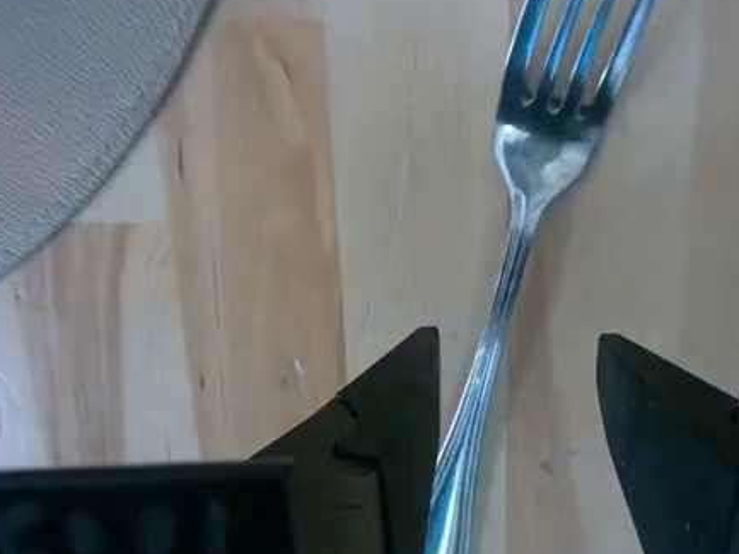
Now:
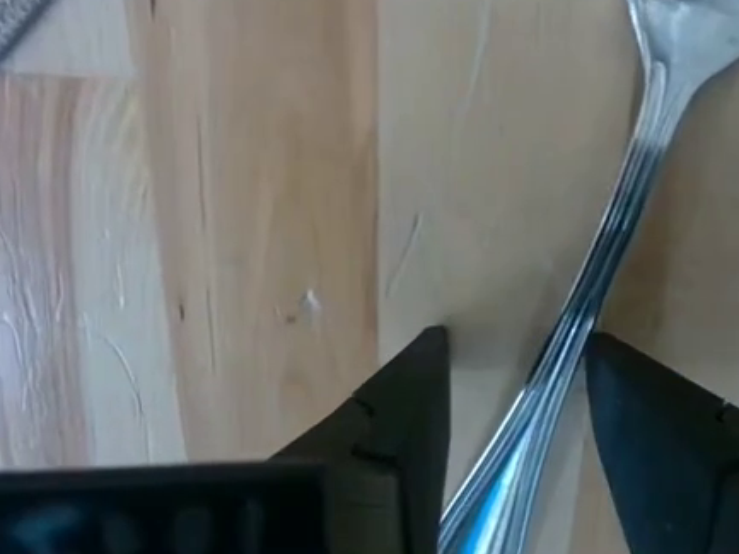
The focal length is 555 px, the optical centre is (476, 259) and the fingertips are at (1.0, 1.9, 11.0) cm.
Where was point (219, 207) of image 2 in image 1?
[228, 305]
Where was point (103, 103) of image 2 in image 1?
[144, 240]
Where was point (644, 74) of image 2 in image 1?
[510, 198]
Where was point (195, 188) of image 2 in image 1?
[210, 293]
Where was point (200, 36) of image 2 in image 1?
[213, 192]
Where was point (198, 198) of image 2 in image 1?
[213, 300]
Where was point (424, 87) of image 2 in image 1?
[368, 217]
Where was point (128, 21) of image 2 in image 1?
[164, 185]
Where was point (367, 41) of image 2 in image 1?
[328, 187]
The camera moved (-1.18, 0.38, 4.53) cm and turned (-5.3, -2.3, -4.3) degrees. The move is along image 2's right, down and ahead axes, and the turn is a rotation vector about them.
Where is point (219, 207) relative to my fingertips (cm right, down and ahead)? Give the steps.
Match in image 1: (228, 305)
Lens distortion: small
Without the rotation = (228, 305) rotated by (5.3, 2.3, 4.3) degrees = (254, 236)
Disparity in x = 254 - 219 = 35 px
Pixels from centre = 254 - 476 = -222 px
Depth = (focal length * move right - pixels from centre * move ahead) / disparity = (555 * (-1.18) - (-222) * 4.53) / 35 = (-654.9 - (-1005.66)) / 35 = 350.76 / 35 = 10.0 cm
Right of the camera = (x - centre x) * depth / focal length = (219 - 476) * 10.0 / 555 = -4.6 cm
Down from the camera = (y - centre y) * depth / focal length = (207 - 259) * 10.0 / 555 = -0.9 cm
Offset = (right, down, depth) - fingertips = (-4.6, -0.9, 10.0) - (1.0, 1.9, 11.0) = (-5.6, -2.8, -1.0) cm
Between the fingers? no
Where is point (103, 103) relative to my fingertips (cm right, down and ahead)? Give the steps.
Match in image 1: (144, 240)
Lens distortion: small
Without the rotation = (144, 240) rotated by (5.3, 2.3, 4.3) degrees = (175, 166)
Disparity in x = 175 - 103 = 72 px
Pixels from centre = 175 - 476 = -301 px
Depth = (focal length * move right - pixels from centre * move ahead) / disparity = (555 * (-1.18) - (-301) * 4.53) / 72 = (-654.9 - (-1363.53)) / 72 = 708.63 / 72 = 9.8 cm
Right of the camera = (x - centre x) * depth / focal length = (103 - 476) * 9.8 / 555 = -6.6 cm
Down from the camera = (y - centre y) * depth / focal length = (103 - 259) * 9.8 / 555 = -2.8 cm
Offset = (right, down, depth) - fingertips = (-6.6, -2.8, 9.8) - (1.0, 1.9, 11.0) = (-7.6, -4.7, -1.2) cm
Between the fingers? no
